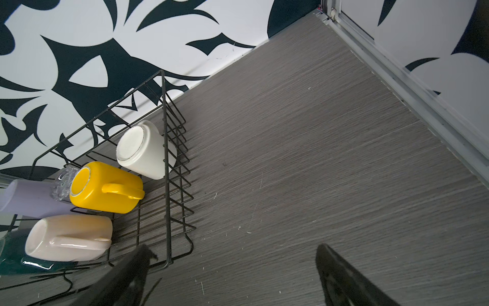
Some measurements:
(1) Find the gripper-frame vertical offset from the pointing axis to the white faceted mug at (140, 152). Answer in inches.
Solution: 1.7 inches down
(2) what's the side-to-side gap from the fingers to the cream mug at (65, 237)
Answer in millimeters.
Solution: 284 millimeters to the left
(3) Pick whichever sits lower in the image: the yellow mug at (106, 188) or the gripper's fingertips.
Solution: the gripper's fingertips
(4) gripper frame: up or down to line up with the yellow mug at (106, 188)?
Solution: down
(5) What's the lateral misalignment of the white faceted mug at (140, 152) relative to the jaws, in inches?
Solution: 6.3 inches to the left
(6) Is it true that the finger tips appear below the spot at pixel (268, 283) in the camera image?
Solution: no
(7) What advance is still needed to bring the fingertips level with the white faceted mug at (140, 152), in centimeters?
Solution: 21.0 centimeters
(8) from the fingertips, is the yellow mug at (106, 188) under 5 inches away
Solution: no
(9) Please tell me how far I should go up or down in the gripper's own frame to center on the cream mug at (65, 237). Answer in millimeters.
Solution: 161 millimeters down
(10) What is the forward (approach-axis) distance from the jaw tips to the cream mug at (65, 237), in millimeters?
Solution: 141 millimeters
